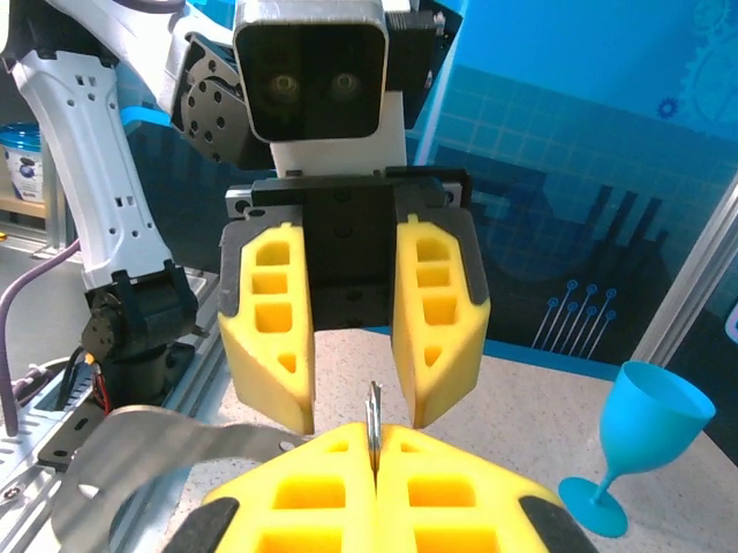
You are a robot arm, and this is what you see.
From the viewpoint of this photo, the spot at (x=717, y=475) is 602 mm away.
The image puts the spot at (x=12, y=294) at a depth of 343 mm.
The estimated depth of the spot at (x=547, y=139) from the camera is 668 mm.
As for the spot at (x=374, y=202) and the spot at (x=529, y=376), the farther away is the spot at (x=529, y=376).
The range from the camera to the spot at (x=484, y=445) is 542 mm.
Between the spot at (x=374, y=202) and the spot at (x=694, y=336), the distance is 812 mm.
In this image, the depth of the spot at (x=694, y=336) is roughly 755 mm.
